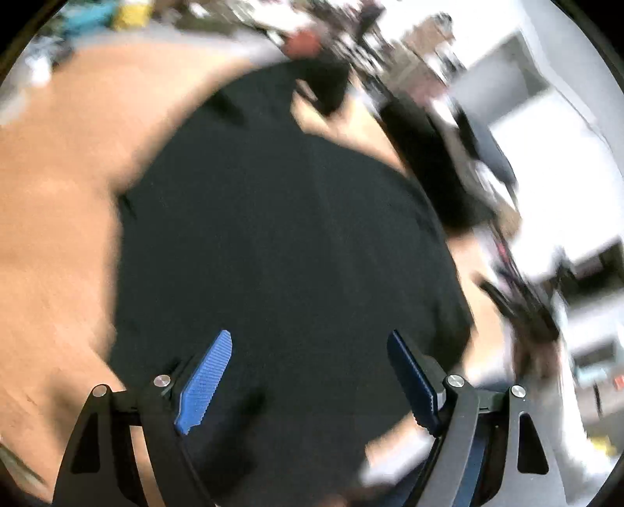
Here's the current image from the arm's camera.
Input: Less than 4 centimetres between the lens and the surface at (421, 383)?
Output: Nope.
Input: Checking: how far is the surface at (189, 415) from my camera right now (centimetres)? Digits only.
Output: 6.2
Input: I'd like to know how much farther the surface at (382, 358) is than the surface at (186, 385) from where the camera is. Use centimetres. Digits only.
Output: 13.5
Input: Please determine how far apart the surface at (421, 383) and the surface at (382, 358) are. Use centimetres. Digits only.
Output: 13.8
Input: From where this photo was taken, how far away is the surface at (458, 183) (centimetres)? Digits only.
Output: 40.4
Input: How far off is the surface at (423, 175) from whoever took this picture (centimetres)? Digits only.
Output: 44.7
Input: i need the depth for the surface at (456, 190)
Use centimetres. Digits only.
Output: 41.1
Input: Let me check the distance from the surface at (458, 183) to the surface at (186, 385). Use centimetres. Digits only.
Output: 53.0
